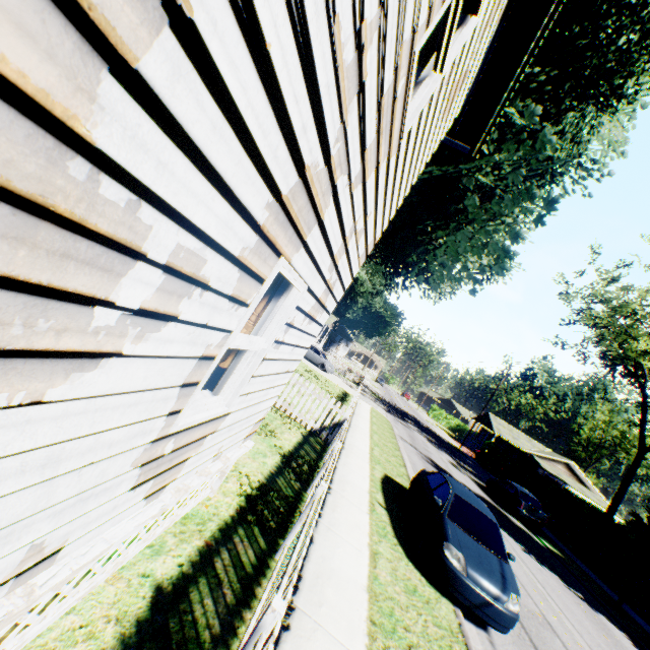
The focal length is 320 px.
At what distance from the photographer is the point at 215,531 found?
468 centimetres

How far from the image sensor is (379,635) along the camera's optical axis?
14.9 feet

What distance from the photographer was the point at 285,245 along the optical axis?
8.04 feet

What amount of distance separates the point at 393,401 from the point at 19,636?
5019 centimetres

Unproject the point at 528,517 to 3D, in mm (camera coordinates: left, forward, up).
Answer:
(-11924, 19031, -11270)

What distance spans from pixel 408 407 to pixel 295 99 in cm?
6117

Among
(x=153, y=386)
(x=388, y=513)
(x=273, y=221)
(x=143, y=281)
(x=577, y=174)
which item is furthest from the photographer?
(x=577, y=174)

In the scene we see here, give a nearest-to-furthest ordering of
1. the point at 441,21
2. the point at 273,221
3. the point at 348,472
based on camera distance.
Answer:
the point at 273,221, the point at 441,21, the point at 348,472

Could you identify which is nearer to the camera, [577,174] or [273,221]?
[273,221]

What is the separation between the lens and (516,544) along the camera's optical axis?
45.7ft

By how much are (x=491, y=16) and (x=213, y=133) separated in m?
4.75

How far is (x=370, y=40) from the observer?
1.91m

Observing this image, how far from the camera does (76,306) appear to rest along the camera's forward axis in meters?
1.18

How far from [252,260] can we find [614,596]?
2358 centimetres

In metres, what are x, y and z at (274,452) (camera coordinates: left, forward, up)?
(1.28, 8.28, -3.25)

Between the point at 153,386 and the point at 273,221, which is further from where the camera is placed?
the point at 273,221

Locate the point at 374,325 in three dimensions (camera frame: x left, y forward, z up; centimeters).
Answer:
(-892, 5888, -9)

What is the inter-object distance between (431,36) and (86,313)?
20.9 feet

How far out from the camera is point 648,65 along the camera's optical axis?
33.9ft

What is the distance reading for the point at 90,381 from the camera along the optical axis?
4.76ft

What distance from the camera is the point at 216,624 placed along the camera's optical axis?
137 inches

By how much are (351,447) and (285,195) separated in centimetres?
1192

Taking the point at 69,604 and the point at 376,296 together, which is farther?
the point at 376,296
